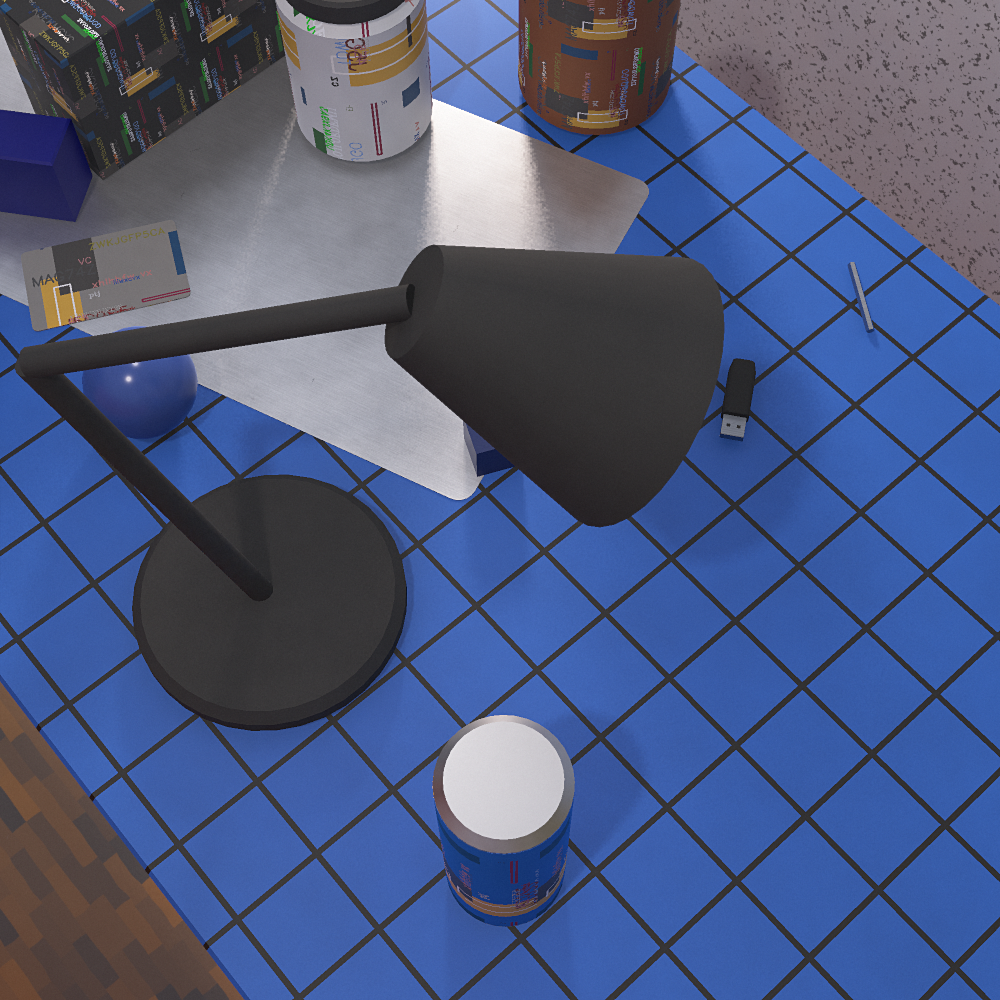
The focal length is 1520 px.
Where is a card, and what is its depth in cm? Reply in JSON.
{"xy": [104, 275], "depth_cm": 83.3}
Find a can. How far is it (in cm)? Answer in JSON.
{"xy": [504, 817], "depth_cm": 55.7}
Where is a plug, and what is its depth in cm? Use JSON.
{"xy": [737, 399], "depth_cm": 78.2}
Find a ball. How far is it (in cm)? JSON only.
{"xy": [144, 394], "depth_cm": 74.2}
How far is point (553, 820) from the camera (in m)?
0.558
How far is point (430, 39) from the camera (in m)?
0.912
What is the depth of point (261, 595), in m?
0.720
